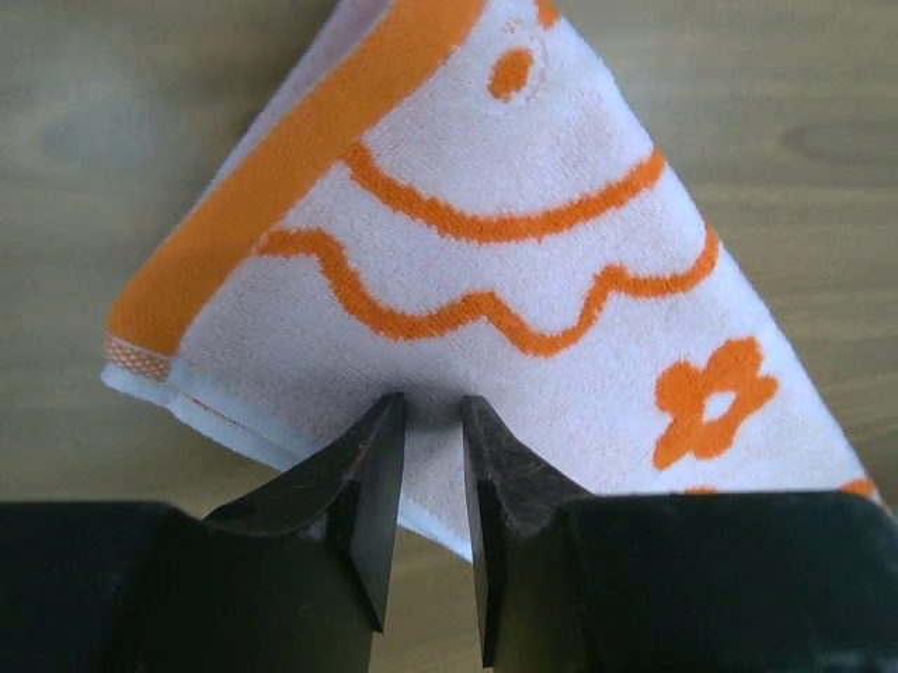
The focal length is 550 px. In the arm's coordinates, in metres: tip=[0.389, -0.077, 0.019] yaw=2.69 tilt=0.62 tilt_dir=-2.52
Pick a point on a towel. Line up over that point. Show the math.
Towel: pixel (446, 218)
Where the gripper would land: (431, 404)
Offset right in the image ≈ 0.004 m
Offset up in the image ≈ 0.050 m
Image right, in the arm's axes = (cos(yaw), sin(yaw)) = (cos(2.69), sin(2.69)) = (-0.900, 0.436)
Image up, in the arm's axes = (-sin(yaw), cos(yaw)) = (-0.436, -0.900)
Move = offset right · image right + offset up · image up = 0.004 · (-0.900, 0.436) + 0.050 · (-0.436, -0.900) = (-0.025, -0.043) m
Goal = tip + move = (0.389, -0.077) + (-0.025, -0.043) = (0.364, -0.120) m
Length of the move = √((-0.025)² + (-0.043)²) = 0.050 m
Lined up before the move (within 0.02 m)? 0.050 ≥ 0.02, so no
